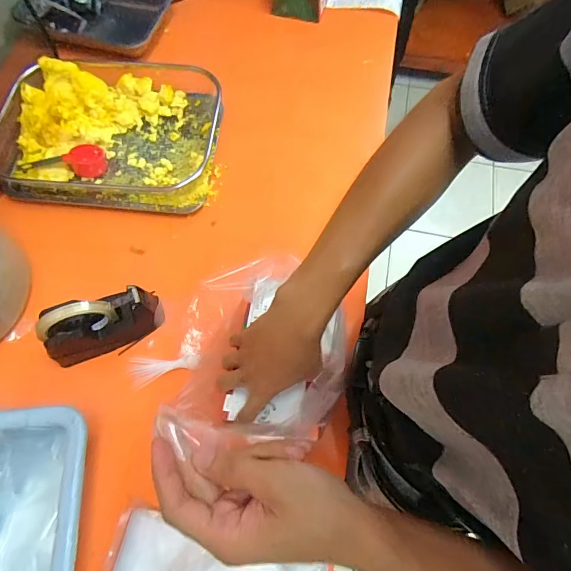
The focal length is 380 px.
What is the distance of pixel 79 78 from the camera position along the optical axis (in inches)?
26.98

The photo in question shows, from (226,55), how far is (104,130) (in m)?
0.33

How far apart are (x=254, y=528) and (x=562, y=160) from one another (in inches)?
10.70

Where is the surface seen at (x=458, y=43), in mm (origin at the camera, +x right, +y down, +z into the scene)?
(761, -1067, 1697)

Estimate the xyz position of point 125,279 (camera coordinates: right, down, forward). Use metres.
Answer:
(-0.258, -0.010, 0.603)

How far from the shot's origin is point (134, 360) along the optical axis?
0.54 metres

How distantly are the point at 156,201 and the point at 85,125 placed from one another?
0.656 feet

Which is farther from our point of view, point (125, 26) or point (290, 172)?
point (125, 26)

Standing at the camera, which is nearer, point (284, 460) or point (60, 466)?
point (284, 460)

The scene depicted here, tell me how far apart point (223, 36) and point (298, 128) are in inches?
11.04

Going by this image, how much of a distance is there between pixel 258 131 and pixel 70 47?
42.7 cm

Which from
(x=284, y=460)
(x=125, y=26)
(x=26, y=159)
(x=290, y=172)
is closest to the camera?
(x=284, y=460)

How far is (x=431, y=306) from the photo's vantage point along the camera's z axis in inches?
11.60

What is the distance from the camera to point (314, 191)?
0.77 m

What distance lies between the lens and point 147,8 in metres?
0.82

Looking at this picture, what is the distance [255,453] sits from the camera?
0.26 m

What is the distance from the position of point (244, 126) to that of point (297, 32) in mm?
236

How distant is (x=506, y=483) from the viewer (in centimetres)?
23.1

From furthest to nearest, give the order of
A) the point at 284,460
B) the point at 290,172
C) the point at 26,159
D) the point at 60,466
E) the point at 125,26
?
1. the point at 125,26
2. the point at 290,172
3. the point at 26,159
4. the point at 60,466
5. the point at 284,460

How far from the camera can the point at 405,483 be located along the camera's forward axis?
35.0 cm

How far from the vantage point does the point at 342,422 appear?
48.7 cm

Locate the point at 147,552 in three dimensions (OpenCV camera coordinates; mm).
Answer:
(-166, 319, 447)
